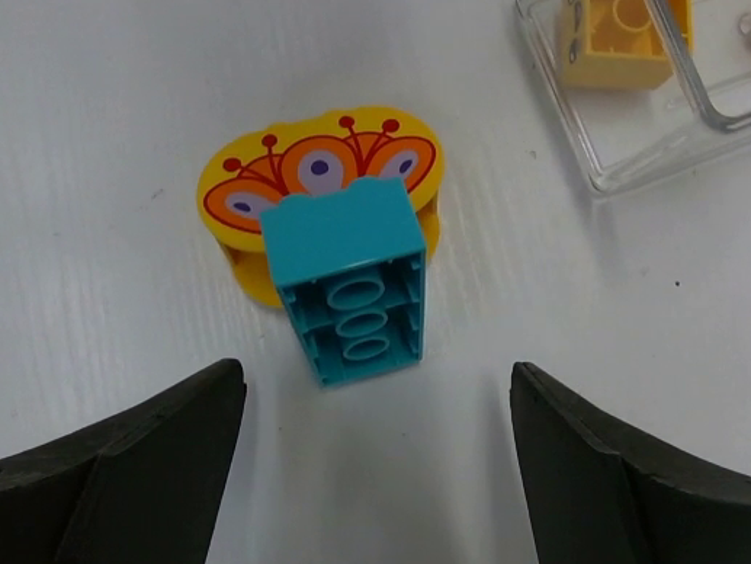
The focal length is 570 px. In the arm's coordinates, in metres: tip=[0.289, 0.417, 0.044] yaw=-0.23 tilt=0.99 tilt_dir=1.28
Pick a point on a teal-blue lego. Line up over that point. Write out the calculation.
Teal-blue lego: pixel (346, 250)
Going straight down, the gripper lands at: (371, 373)
Error right in the image ≈ -0.008 m
Error up in the image ≈ 0.024 m
Image right, in the arm's axes = (cos(yaw), sin(yaw)) = (cos(-0.23), sin(-0.23)) = (0.974, -0.228)
Image up, in the arm's axes = (-sin(yaw), cos(yaw)) = (0.228, 0.974)
Move = error right × image right + error up × image up = -0.008 × (0.974, -0.228) + 0.024 × (0.228, 0.974) = (-0.002, 0.025) m
Goal = tip + move = (0.289, 0.417) + (-0.002, 0.025) = (0.287, 0.442) m
Length of the move = √((-0.002)² + 0.025²) = 0.025 m
Lined up before moving (within 0.02 m)? 0.025 ≥ 0.02, so no
